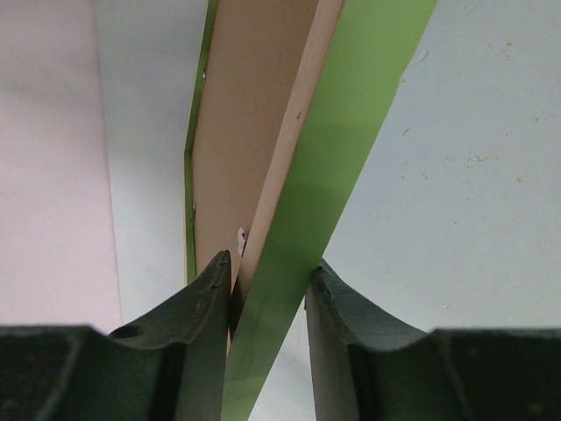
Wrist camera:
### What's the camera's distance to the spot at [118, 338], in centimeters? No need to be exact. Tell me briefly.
Estimated at 7 cm.

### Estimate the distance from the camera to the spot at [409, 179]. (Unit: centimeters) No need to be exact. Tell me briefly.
Roughly 30 cm from the viewpoint.

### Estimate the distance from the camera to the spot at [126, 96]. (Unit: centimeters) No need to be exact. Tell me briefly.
About 51 cm from the camera.

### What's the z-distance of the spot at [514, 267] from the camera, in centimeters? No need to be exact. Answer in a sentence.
The camera is 27 cm from the spot at [514, 267].

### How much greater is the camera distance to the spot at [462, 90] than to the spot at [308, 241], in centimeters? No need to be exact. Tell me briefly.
By about 15 cm.

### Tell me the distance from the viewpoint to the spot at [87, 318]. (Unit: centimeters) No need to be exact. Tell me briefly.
Roughly 68 cm from the viewpoint.

